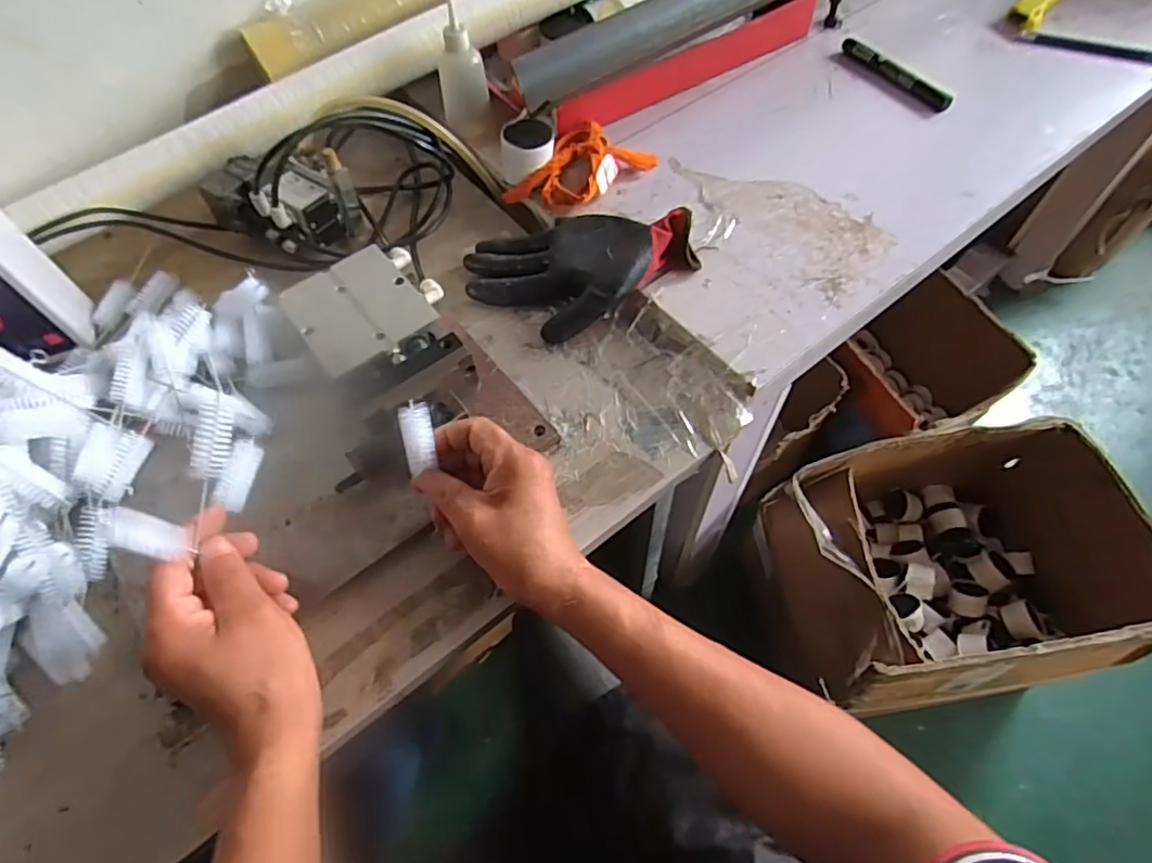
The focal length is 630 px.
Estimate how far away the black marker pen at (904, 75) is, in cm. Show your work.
Opposite edges: (841, 43), (949, 107)
Actual span parallel to the image plane ≈ 13.6 cm
Apparent span = √((949 - 841)² + (107 - 43)²) = 126 px
Distance from the camera = focal length × actual span / apparent span = 630 × 13.6 / 126 = 68.0 cm
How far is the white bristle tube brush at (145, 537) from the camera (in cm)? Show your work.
Opposite edges: (97, 521), (193, 548)
Actual span parallel to the image plane ≈ 5.4 cm
Apparent span = √((193 - 97)² + (548 - 521)²) = 100 px
Distance from the camera = focal length × actual span / apparent span = 630 × 5.4 / 100 = 34.0 cm
